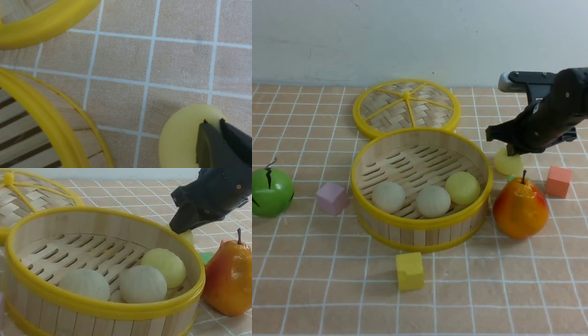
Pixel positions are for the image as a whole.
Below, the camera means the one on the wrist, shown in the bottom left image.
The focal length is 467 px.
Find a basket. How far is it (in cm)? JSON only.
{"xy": [97, 306], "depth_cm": 42.4}
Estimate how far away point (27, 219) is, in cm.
53.0
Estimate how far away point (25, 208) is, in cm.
63.8
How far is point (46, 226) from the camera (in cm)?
56.7
